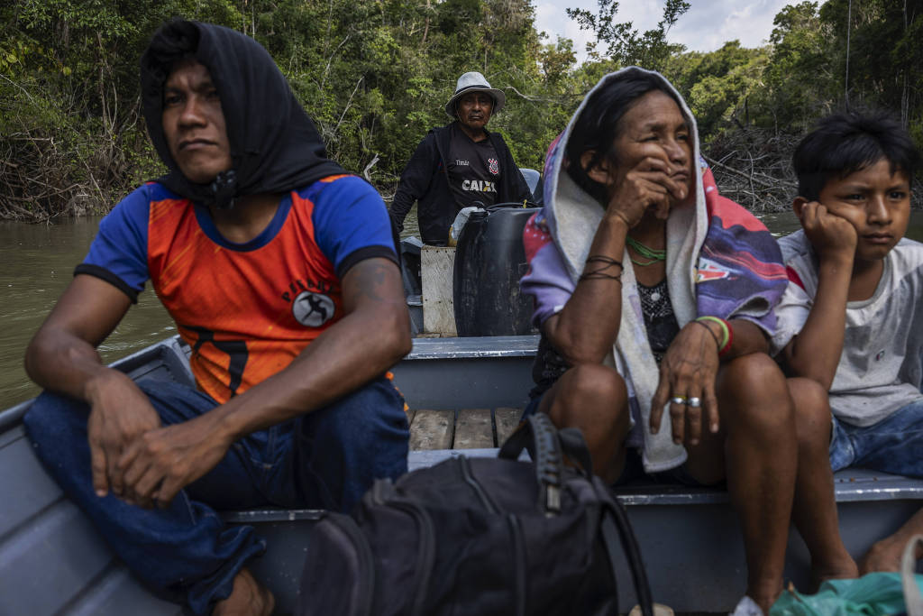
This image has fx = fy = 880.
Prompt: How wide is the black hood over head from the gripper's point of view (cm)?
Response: 26 centimetres

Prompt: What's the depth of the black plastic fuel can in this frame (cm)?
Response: 269 centimetres

